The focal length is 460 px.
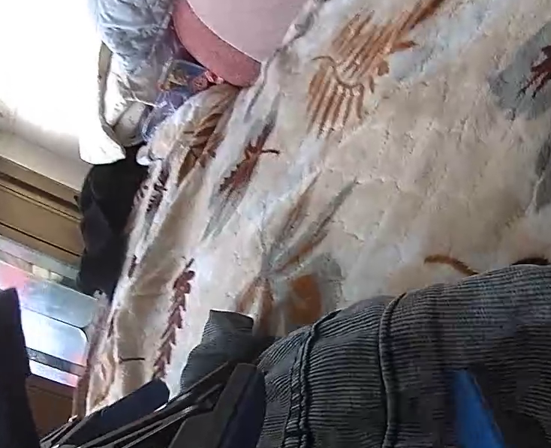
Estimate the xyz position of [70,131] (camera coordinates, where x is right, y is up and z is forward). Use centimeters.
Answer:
(-64.7, 28.9, 132.1)

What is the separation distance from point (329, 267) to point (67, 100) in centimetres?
120.7

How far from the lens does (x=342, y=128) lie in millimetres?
316

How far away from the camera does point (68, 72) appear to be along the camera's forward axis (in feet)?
3.676

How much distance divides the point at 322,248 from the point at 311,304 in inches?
1.40

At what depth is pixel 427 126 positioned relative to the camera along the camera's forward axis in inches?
9.08

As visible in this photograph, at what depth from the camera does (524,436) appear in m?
0.073

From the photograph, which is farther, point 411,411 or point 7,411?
point 7,411

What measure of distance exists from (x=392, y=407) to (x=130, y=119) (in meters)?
0.842

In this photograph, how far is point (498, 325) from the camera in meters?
0.104

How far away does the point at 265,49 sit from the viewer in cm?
63.8

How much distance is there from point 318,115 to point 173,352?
268 mm

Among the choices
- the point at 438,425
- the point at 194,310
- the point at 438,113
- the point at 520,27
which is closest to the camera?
the point at 438,425

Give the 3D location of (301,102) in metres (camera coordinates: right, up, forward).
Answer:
(0.021, 0.110, 0.408)

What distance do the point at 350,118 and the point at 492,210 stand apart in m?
0.160

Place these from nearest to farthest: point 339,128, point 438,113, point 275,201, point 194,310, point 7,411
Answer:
point 7,411, point 438,113, point 339,128, point 275,201, point 194,310

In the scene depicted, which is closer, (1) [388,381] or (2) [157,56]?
(1) [388,381]

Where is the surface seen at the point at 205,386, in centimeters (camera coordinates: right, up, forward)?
(-3.7, -8.1, 22.2)

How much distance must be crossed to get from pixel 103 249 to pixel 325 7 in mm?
646

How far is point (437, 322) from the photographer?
0.114 metres

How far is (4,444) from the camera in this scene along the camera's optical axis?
147 mm

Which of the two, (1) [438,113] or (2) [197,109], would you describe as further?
(2) [197,109]

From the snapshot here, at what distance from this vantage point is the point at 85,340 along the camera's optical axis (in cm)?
128.6
